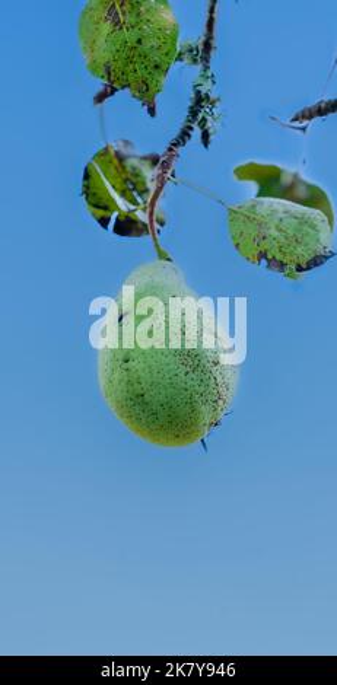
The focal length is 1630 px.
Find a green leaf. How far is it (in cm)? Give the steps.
Position in the image: (280, 235)
Opposite edges: (229, 219), (330, 249)
Size in the image = sqrt((330 - 229)^2 + (249 - 219)^2) = 105 px
True size ≈ 5.3 cm
Distance = focal length * true size / size in the image = 1630 * 5.3 / 105 = 82.3 cm
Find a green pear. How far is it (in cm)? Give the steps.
Position in the image: (165, 368)
Opposite edges: (146, 264), (181, 445)
Size in the image = sqrt((181 - 146)^2 + (445 - 264)^2) = 184 px
True size ≈ 9.2 cm
Distance = focal length * true size / size in the image = 1630 * 9.2 / 184 = 81.5 cm
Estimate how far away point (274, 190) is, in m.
0.88
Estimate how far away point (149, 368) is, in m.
0.81
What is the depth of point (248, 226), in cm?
82.0
